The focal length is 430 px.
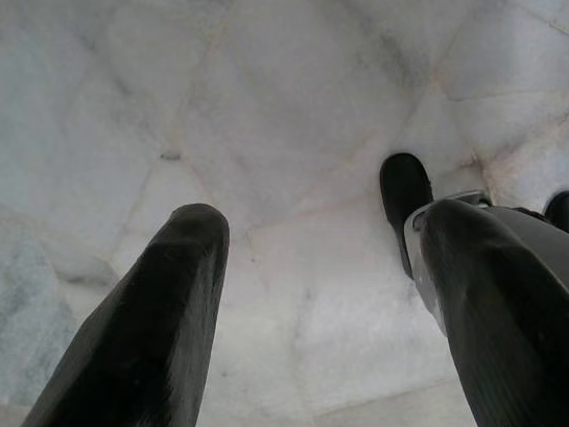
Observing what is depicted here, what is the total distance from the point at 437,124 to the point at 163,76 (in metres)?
0.410

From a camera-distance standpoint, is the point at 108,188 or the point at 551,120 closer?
the point at 551,120

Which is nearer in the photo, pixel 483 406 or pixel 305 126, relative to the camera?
pixel 483 406

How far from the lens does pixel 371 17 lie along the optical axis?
591mm

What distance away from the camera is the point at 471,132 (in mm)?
601

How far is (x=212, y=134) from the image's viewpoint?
2.085ft

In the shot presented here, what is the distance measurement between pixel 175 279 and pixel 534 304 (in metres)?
0.055

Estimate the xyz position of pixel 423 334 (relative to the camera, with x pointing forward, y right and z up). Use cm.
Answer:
(64.2, 21.1, -18.4)

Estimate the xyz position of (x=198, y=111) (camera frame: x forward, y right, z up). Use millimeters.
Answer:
(632, -128, 153)

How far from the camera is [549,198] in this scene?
60.3 cm

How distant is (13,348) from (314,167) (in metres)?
0.575

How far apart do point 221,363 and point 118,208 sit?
0.292 metres

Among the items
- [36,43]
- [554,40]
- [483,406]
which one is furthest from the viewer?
[36,43]

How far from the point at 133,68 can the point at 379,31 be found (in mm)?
366

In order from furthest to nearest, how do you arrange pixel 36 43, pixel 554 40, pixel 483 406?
1. pixel 36 43
2. pixel 554 40
3. pixel 483 406

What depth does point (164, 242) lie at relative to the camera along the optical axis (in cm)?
7.8

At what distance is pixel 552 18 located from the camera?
574 millimetres

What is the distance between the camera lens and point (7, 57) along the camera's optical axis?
25.63 inches

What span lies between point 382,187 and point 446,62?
200mm

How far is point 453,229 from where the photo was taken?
0.089 meters

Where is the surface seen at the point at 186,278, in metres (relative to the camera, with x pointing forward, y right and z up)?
(0.069, -0.016, -0.010)

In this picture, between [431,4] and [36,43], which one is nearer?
[431,4]

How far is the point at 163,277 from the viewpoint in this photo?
6.8cm
